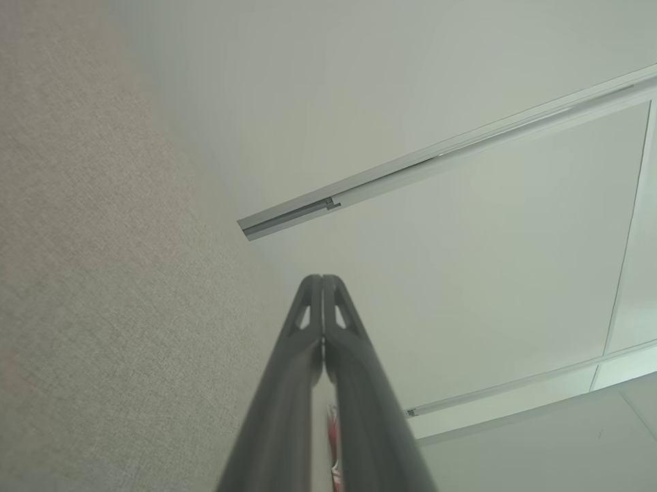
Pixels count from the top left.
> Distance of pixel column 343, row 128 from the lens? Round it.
28in
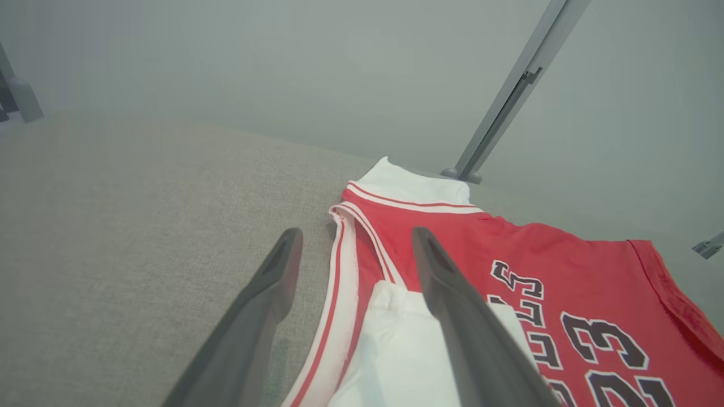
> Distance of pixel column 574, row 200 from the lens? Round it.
32in
